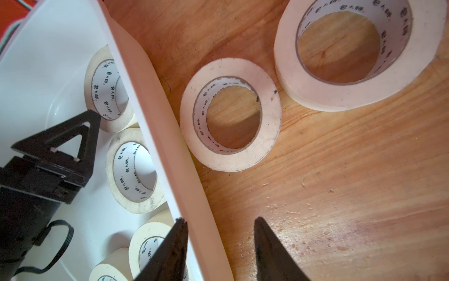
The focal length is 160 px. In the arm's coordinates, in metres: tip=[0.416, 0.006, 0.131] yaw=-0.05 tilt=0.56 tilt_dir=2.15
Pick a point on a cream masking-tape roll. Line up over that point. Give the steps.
Cream masking-tape roll: at (226, 72)
Where the gripper would land: (252, 178)
Offset right in the picture ≈ -0.022 m
Offset up in the picture ≈ 0.114 m
Picture right, in the arm's axes = (cos(yaw), sin(yaw)) = (cos(-0.05), sin(-0.05)) = (0.999, -0.050)
Picture up, in the arm's axes = (-sin(yaw), cos(yaw)) = (0.050, 0.999)
Move = offset right × picture right + offset up × picture up = -0.022 × (0.999, -0.050) + 0.114 × (0.050, 0.999) = (-0.016, 0.115) m
Target = tip + move = (0.416, 0.006) + (-0.016, 0.115) = (0.400, 0.121) m
Distance to move = √((-0.016)² + 0.115²) = 0.116 m
Lined up before moving (within 0.02 m)? 0.116 ≥ 0.02, so no
